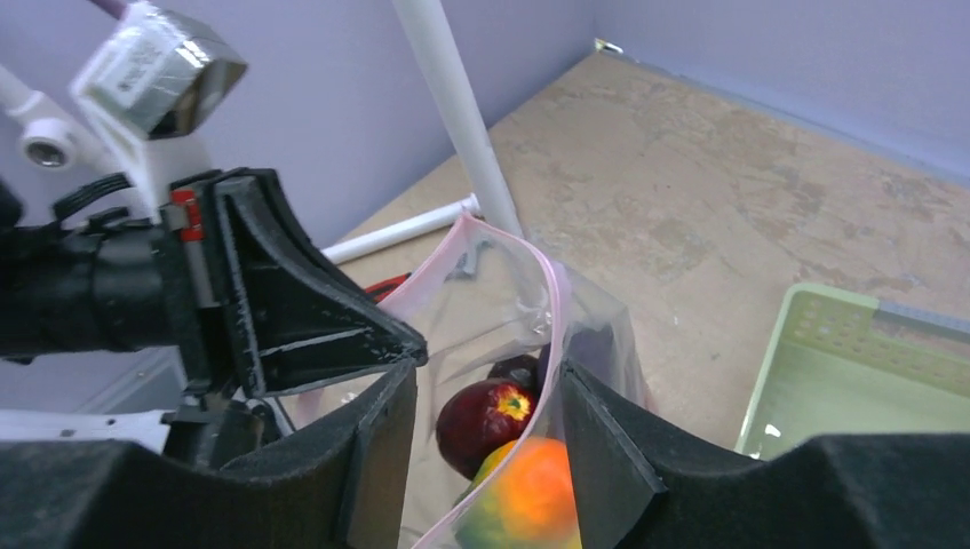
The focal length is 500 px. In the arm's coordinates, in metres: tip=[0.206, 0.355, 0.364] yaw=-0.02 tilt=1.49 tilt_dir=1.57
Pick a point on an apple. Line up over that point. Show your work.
Apple: at (479, 419)
Where the gripper would land: (557, 500)
Error right in the picture: about -0.050 m
Error up in the picture: about 0.061 m
Picture right, in the arm's axes = (cos(yaw), sin(yaw)) = (cos(-0.02), sin(-0.02)) = (1.000, -0.020)
Picture up, in the arm's axes = (-sin(yaw), cos(yaw)) = (0.020, 1.000)
Move = error right * picture right + error up * picture up = -0.050 * (1.000, -0.020) + 0.061 * (0.020, 1.000) = (-0.049, 0.062) m
Goal = tip + move = (0.206, 0.355) + (-0.049, 0.062) = (0.157, 0.417) m
Distance to move = sqrt((-0.049)^2 + 0.062^2) = 0.079 m
Lined up before the move (within 0.02 m)? 0.079 >= 0.02, so no
